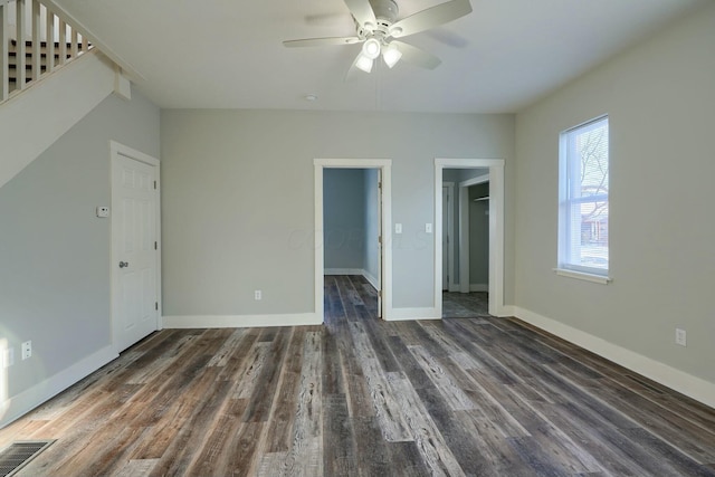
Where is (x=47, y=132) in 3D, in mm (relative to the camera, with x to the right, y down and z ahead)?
(-2230, -763, 2404)

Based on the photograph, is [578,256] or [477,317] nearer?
[578,256]

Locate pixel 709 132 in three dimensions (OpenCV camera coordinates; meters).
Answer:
(2.41, -0.73, 2.29)

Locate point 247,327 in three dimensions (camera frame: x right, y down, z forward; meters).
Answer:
(-1.37, 1.11, 4.15)

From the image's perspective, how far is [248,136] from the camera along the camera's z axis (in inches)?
164

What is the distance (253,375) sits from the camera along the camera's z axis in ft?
9.18

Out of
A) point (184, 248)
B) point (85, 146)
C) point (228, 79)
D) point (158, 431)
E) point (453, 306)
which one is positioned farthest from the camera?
point (453, 306)

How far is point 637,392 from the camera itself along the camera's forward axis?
2477 millimetres

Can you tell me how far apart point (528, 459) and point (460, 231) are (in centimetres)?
479

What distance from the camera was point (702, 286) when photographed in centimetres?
235

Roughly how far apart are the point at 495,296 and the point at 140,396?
13.4 feet

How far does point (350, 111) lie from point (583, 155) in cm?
268

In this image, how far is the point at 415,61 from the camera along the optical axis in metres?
2.47

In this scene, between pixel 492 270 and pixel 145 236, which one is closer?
pixel 145 236

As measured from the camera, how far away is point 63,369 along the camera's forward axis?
102 inches

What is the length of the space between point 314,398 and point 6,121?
107 inches

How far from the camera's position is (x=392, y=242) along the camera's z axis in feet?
14.5

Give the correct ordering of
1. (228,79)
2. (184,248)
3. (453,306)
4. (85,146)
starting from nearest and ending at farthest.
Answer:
1. (85,146)
2. (228,79)
3. (184,248)
4. (453,306)

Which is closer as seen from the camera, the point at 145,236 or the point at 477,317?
the point at 145,236

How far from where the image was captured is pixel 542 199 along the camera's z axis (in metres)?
4.01

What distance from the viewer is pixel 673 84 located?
252 centimetres

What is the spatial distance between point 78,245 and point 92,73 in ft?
4.78

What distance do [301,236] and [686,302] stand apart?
365 cm
